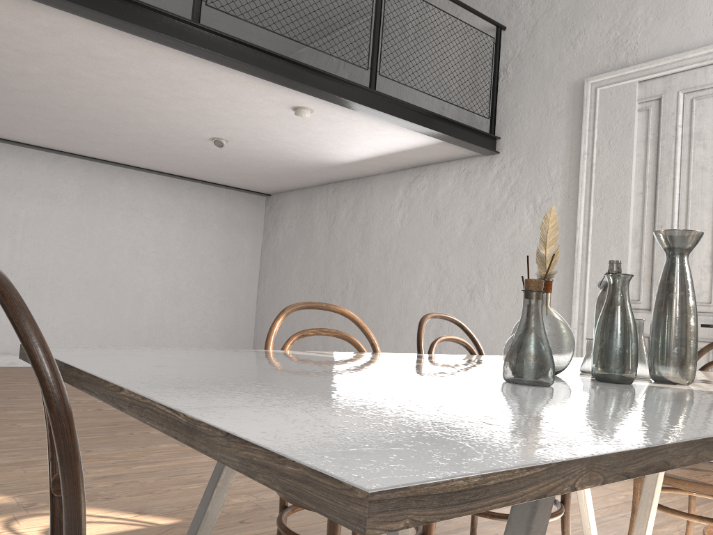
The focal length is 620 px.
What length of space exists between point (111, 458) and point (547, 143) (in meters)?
4.13

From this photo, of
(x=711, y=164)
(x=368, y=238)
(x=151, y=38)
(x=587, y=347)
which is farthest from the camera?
(x=368, y=238)

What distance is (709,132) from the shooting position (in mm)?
4319

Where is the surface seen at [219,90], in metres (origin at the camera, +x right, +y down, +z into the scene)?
(-1.02, -1.36, 4.60)

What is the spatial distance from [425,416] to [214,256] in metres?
7.93

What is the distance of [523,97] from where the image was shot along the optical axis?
18.2 ft

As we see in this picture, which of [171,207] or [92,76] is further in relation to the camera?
[171,207]

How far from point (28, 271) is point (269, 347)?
6.23m

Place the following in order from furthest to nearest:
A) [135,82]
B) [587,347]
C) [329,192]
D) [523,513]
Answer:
[329,192] → [135,82] → [587,347] → [523,513]

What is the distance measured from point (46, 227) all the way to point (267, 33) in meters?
3.69

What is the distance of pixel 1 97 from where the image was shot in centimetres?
519

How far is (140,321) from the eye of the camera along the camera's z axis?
776 cm

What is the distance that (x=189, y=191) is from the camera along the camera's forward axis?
8171mm

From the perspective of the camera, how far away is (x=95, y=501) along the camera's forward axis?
2.66 meters

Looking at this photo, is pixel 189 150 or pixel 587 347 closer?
pixel 587 347

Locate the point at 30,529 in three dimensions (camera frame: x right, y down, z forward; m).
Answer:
(-1.21, 0.95, 2.30)

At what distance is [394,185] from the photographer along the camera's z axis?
22.2 feet

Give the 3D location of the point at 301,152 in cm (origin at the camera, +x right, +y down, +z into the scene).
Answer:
(-56, -122, 624)

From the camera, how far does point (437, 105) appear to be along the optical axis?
637 cm

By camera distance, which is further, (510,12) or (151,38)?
(510,12)

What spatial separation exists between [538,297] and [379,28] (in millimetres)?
4037

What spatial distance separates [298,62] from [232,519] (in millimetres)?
3011

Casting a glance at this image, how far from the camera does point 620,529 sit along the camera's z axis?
283cm
